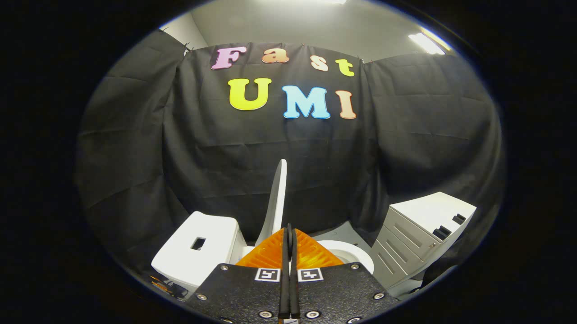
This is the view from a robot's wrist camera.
Question: Looking at this photo, what's the depth of the white cistern at (199, 252)?
Answer: I'd estimate 242 millimetres.

Question: Are the camera and the grey floor at (337, 233) separated by more than 500 millimetres? Reply YES or NO.
Answer: YES

Question: please estimate depth for the spot at pixel (392, 234)
Answer: Roughly 487 millimetres from the viewpoint.

Question: quick check: the spot at pixel (343, 106) or the black cloth wall at (179, 148) closer to cam?
Answer: The black cloth wall at (179, 148) is the nearer one.

Question: Quick one: the spot at pixel (356, 141) nearer the lens than the spot at pixel (229, 105)? Reply YES or NO.
Answer: NO

Question: Please tell me the depth of the spot at pixel (286, 140) as seen from the camera.
Answer: Estimated at 1012 millimetres.

Question: depth from camera for the spot at pixel (259, 193)
Answer: The camera is 993 millimetres from the spot at pixel (259, 193).

